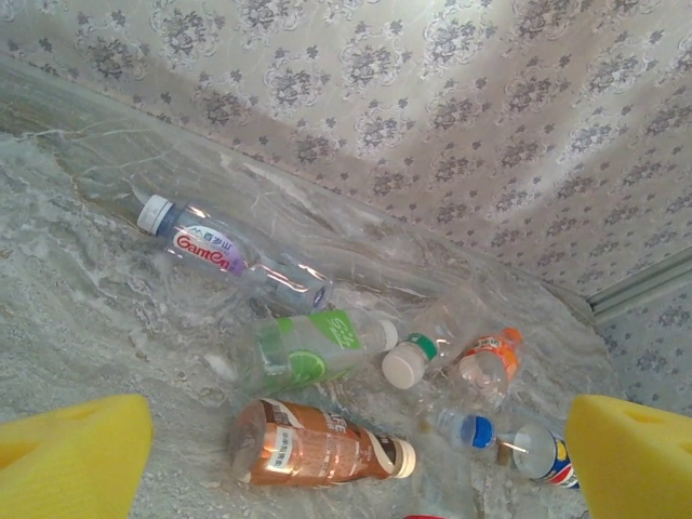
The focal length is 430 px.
[request] Distance from the surface at (x=636, y=333) to the white cap at (x=155, y=214)? (Unit: mm) Number only.
[reply] 830
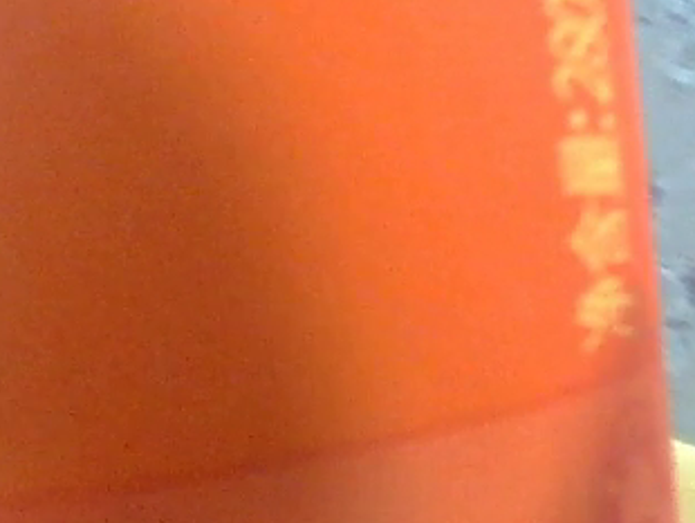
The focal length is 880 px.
[request] Distance from the surface at (x=234, y=234) to the orange-labelled bottle at (x=81, y=360)? (Unit: mm) Number only.
[reply] 11
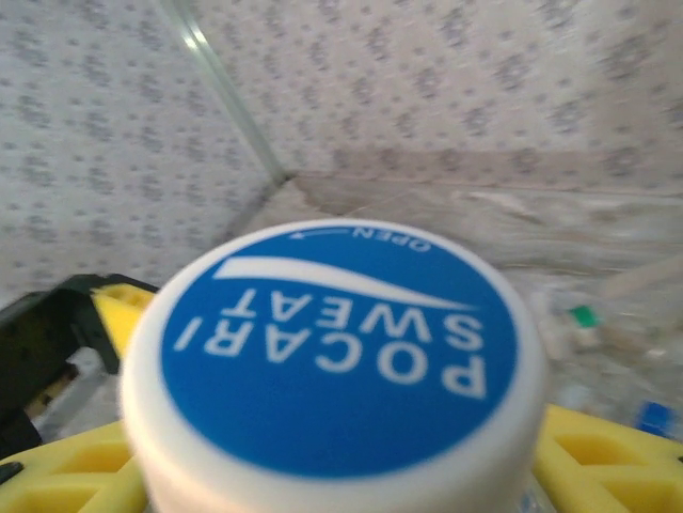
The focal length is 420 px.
[request] Distance from the surface at (x=407, y=158) to the surface at (x=107, y=79)? (Unit: mm) Number only.
[reply] 510
